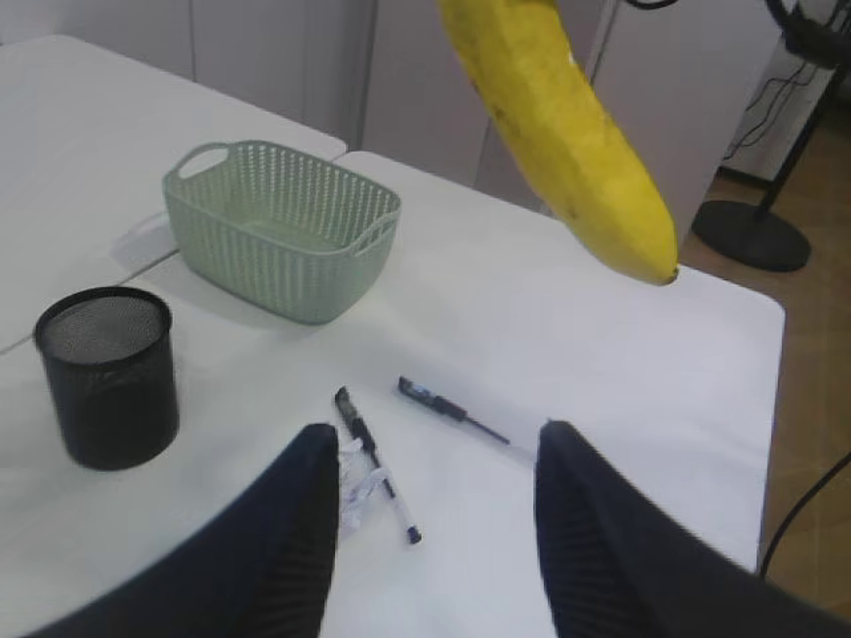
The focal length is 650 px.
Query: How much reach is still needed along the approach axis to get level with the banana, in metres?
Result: 0.267 m
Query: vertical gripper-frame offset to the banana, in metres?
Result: 0.015 m up
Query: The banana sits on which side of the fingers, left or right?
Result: right
